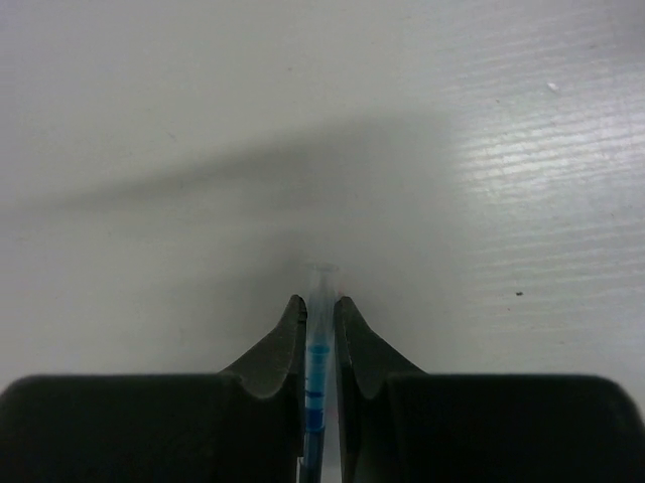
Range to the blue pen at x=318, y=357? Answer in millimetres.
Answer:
about 152 mm
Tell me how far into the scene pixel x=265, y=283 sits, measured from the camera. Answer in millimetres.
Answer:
about 156 mm
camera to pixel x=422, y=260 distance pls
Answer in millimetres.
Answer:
about 141 mm
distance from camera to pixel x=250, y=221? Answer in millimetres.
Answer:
about 153 mm
